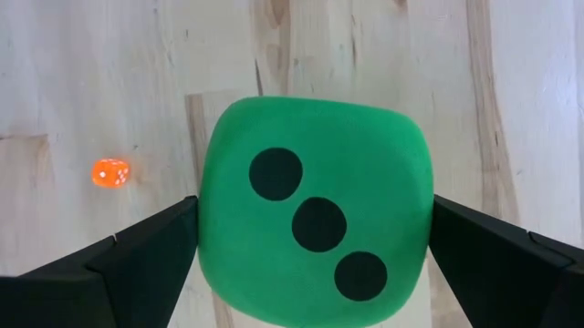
jaw alignment to the bright green die at x=314, y=182 (inches; positive means right and up): -0.1, 0.7
distance from camera to the bright green die at x=314, y=182 (inches): 3.7
